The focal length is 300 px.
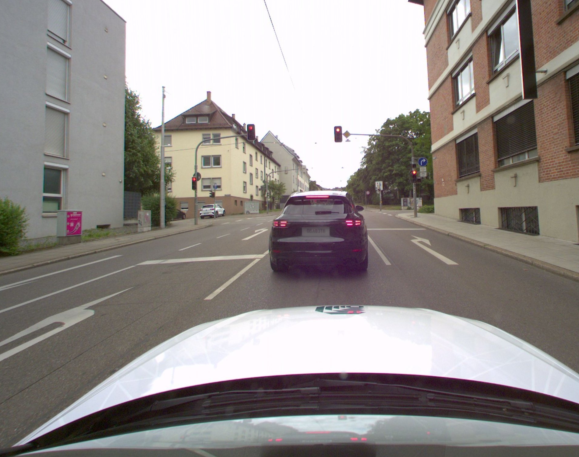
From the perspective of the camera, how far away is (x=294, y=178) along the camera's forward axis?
72797 millimetres

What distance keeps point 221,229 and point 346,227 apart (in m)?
13.4

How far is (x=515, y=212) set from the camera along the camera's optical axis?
9.80 meters

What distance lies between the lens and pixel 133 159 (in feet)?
66.9

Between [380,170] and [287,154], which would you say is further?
[287,154]

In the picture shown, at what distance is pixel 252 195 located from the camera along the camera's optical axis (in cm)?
4776

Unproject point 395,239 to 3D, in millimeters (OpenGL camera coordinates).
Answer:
(3722, -382, -9944)

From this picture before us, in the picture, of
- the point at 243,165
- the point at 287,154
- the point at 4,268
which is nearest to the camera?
the point at 4,268

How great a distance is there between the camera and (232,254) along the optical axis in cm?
861

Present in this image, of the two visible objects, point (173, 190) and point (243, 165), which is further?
point (243, 165)

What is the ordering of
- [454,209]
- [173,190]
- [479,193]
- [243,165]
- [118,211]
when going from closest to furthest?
[479,193], [454,209], [118,211], [173,190], [243,165]

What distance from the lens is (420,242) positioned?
9.35m

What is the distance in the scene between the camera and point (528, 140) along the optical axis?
8.66m

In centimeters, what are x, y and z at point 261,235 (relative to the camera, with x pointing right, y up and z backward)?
(-109, -22, -1291)

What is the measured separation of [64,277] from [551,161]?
13.0 metres

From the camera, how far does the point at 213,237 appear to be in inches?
541

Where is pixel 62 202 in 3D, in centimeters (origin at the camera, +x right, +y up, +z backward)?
(-1066, 136, -1600)

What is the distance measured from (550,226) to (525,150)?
2.81 m

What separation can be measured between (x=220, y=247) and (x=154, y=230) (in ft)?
30.1

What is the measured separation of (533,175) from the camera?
842cm

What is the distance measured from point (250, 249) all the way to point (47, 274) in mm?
4688

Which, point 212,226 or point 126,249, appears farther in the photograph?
point 212,226

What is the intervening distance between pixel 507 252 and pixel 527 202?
11.8 feet
